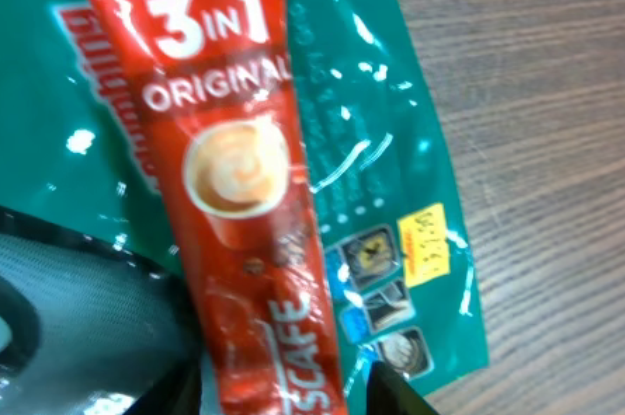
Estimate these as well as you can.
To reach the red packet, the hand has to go left.
